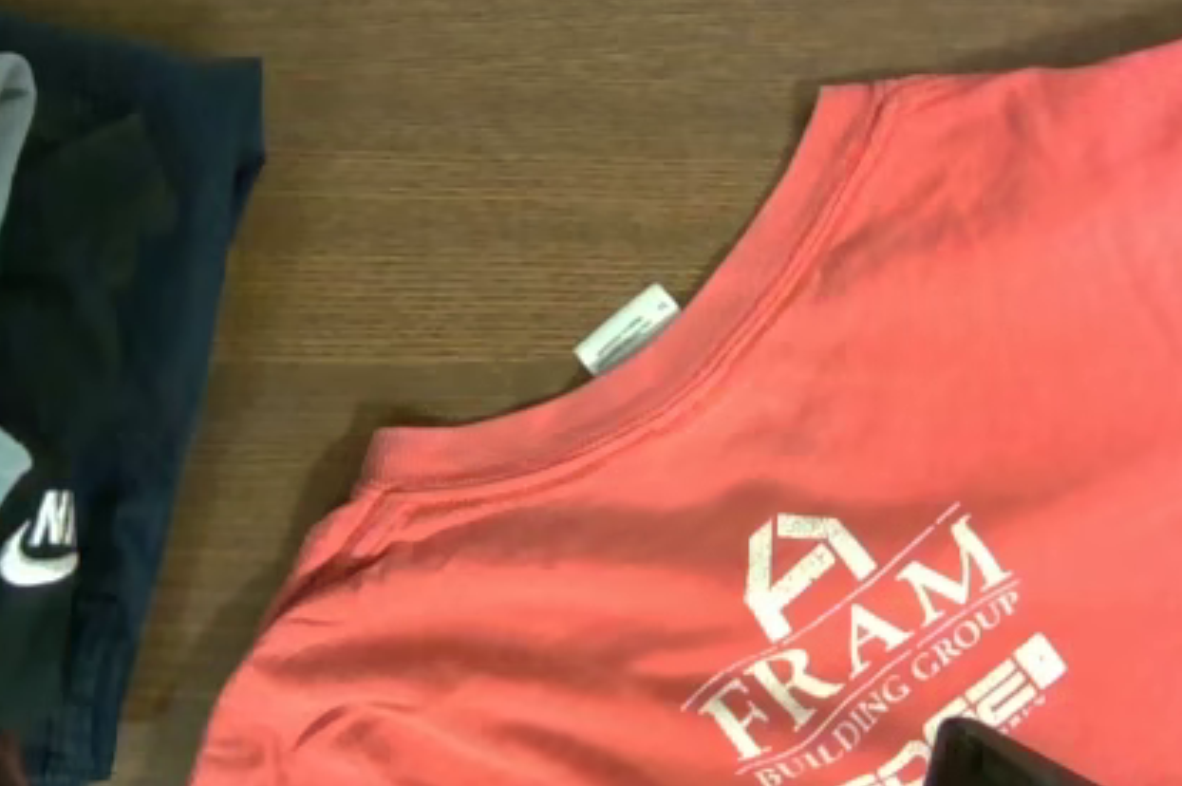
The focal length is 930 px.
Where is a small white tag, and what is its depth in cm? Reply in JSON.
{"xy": [630, 328], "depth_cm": 28.4}
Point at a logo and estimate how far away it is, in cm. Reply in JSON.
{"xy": [29, 570], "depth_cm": 23.6}
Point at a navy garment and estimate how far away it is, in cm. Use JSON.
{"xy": [92, 326], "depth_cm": 23.8}
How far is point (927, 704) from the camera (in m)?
0.28
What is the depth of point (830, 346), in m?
0.28
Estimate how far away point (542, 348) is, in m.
0.28
